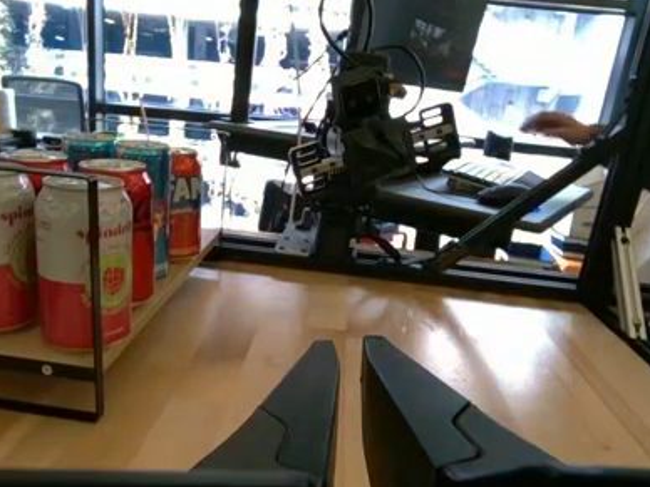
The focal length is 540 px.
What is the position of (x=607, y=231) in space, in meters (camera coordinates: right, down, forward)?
(0.371, -0.014, 0.741)

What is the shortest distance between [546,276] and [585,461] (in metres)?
0.428

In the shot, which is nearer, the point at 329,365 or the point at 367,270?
the point at 329,365

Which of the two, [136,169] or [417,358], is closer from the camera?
[136,169]

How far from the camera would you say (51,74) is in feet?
10.291

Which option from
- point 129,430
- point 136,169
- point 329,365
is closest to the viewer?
point 329,365

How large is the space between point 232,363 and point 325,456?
0.440 metres

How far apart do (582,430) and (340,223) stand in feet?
1.337

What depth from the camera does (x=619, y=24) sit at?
3.405m

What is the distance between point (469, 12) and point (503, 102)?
242.3cm

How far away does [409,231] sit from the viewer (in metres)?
1.025

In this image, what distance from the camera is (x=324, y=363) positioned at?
0.294ft

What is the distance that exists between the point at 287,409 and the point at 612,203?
0.767 m

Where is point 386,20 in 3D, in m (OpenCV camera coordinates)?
(0.118, -0.438, 1.096)

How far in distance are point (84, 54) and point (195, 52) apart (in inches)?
25.65

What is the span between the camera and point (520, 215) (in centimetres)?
76.5

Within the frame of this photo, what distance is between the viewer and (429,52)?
3.993 feet

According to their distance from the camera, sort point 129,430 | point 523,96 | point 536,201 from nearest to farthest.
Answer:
point 129,430 < point 536,201 < point 523,96

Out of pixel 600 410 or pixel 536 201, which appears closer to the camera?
pixel 600 410

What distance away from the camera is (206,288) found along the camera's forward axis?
2.132 feet

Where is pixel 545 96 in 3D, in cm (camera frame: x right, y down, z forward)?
(137.0, -91.8, 352.5)

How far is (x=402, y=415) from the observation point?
0.235ft

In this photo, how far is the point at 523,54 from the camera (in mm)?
3479
